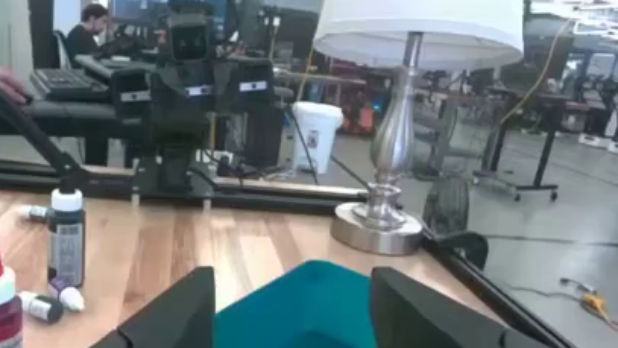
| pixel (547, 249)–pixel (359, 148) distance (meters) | 2.54 |
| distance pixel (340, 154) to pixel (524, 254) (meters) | 2.30 |
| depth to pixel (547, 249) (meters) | 3.53 |
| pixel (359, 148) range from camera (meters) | 5.70 |
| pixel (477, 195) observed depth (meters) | 4.70 |
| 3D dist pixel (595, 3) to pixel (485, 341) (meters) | 6.12 |
